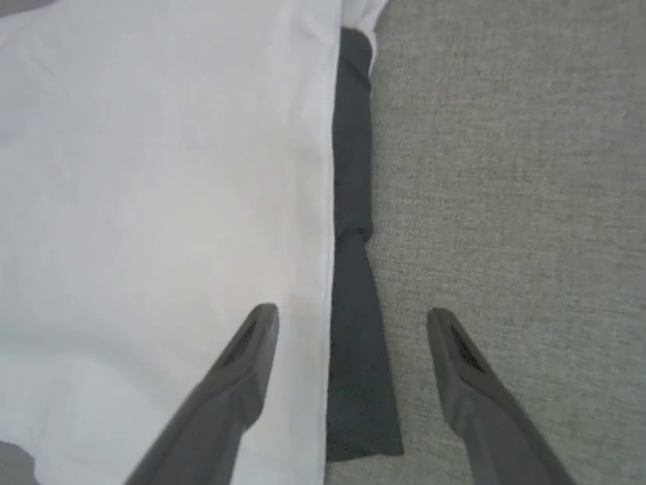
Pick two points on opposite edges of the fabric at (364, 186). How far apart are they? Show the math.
Real size: about 13.0 cm
Endpoints: (364, 34), (364, 455)
Size in the image = 455 - 34 = 421 px
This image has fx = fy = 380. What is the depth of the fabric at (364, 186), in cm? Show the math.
Depth = focal length * real size / size in the image = 380 * 13.0 / 421 = 11.7 cm
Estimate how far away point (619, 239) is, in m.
0.095
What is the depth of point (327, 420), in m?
0.125
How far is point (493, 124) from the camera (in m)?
0.105
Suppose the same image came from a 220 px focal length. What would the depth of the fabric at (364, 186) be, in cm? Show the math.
Depth = focal length * real size / size in the image = 220 * 13.0 / 421 = 6.8 cm
